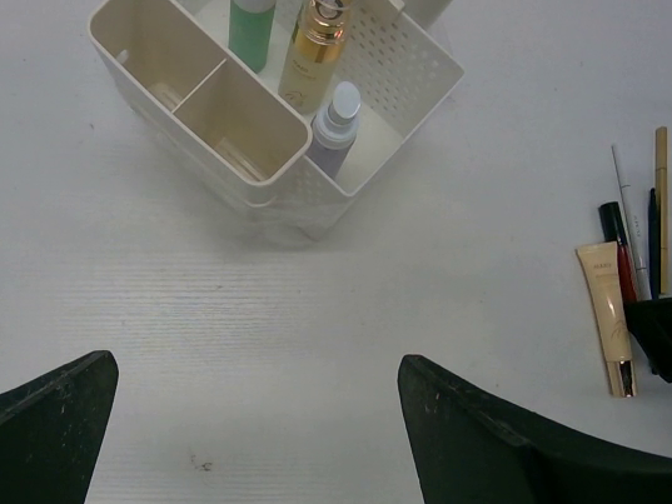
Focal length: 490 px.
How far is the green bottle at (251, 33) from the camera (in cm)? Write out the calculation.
Real span ≈ 2.9 cm
Opposite edges: (229, 31), (269, 36)
Apparent span = √((269 − 229)² + (36 − 31)²) = 40 px
Depth = focal length × real span / apparent span = 490 × 2.9 / 40 = 35.5 cm
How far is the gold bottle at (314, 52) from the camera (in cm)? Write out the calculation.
Real span ≈ 3.4 cm
Opposite edges: (289, 45), (337, 59)
Apparent span = √((337 − 289)² + (59 − 45)²) = 50 px
Depth = focal length × real span / apparent span = 490 × 3.4 / 50 = 33.3 cm
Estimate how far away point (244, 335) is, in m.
0.365
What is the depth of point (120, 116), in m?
0.376
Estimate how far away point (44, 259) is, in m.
0.355
